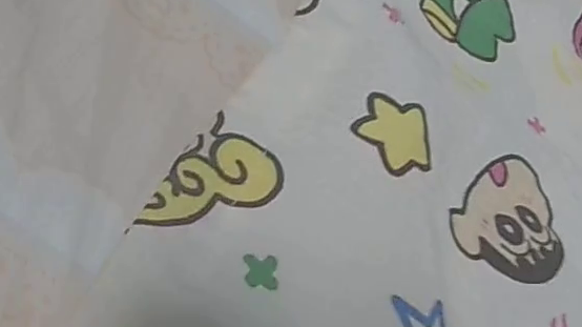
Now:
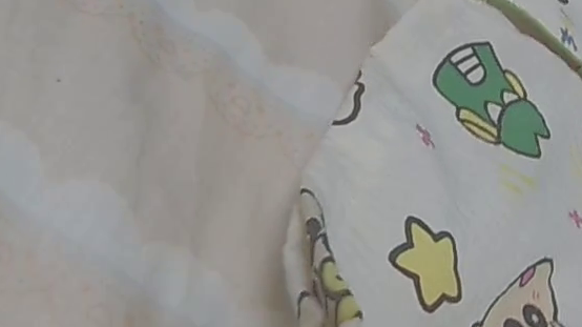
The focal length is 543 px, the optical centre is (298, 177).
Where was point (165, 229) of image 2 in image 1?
[51, 148]
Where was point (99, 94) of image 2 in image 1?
out of view
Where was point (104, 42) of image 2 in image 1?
out of view
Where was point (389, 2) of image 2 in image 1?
out of view
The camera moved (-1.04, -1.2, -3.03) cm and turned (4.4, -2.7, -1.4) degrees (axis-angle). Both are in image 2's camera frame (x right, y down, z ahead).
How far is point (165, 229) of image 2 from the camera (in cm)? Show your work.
Match in image 1: (51, 148)
Lens distortion: too large to triangulate
Depth ≈ 13.4 cm
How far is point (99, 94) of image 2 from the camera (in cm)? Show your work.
Match in image 1: out of view, so can't triangulate
Depth ≈ 14.3 cm
